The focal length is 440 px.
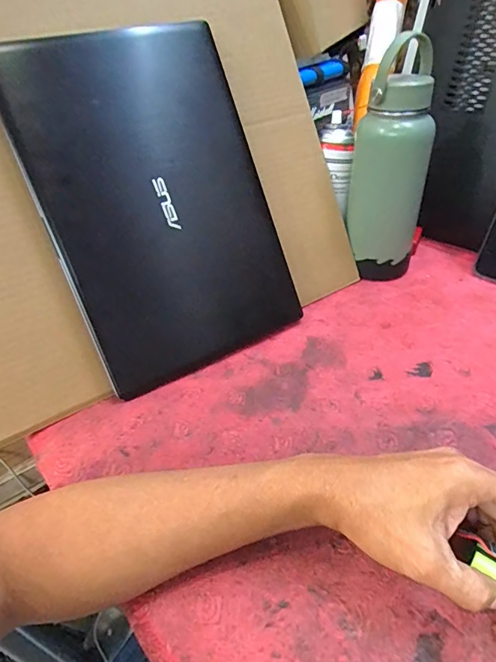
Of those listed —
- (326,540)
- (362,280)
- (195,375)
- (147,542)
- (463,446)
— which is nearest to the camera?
(147,542)

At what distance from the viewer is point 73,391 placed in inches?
16.73

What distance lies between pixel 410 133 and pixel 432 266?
18.8 cm

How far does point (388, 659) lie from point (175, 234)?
37.7cm

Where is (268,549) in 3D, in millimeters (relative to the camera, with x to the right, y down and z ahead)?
(14, 153, 310)

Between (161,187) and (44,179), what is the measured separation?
0.106 meters

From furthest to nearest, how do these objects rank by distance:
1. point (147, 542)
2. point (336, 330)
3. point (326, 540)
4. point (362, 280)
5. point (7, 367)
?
point (362, 280) > point (336, 330) > point (7, 367) > point (326, 540) > point (147, 542)

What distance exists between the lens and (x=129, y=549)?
27.1 cm

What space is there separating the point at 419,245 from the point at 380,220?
0.133m

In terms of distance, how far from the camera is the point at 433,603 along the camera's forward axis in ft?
0.897

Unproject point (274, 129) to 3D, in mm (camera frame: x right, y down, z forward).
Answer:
(31, -234, 514)

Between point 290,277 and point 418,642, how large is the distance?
0.363 metres

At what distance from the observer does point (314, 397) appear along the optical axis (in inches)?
16.91

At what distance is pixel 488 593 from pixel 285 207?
1.349 ft

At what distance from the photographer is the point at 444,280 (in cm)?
58.3

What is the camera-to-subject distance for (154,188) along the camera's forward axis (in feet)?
1.416

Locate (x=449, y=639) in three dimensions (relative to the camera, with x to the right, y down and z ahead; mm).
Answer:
(118, 180, 260)

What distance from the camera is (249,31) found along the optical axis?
1.647 feet

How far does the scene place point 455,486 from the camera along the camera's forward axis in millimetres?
254

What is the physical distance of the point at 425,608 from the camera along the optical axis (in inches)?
10.67

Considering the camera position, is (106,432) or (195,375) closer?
(106,432)

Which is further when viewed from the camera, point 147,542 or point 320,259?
point 320,259

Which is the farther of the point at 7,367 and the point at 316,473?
the point at 7,367
